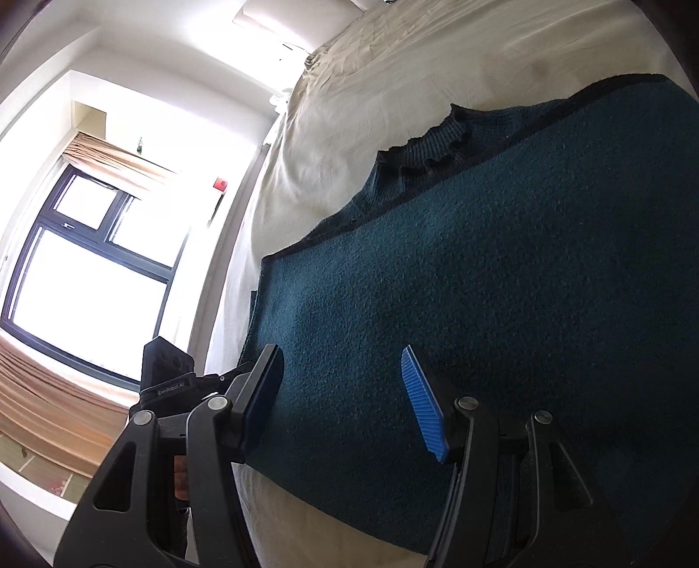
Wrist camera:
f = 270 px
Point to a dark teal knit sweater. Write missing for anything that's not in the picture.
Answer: 503,280
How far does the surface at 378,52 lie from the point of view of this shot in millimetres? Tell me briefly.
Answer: The depth of the surface at 378,52 is 435 mm.
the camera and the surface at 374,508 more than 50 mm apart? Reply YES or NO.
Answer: YES
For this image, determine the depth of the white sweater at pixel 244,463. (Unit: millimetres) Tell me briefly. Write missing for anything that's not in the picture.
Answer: missing
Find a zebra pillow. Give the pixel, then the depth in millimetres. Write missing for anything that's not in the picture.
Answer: missing
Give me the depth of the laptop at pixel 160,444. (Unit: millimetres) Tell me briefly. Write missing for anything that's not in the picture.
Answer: missing
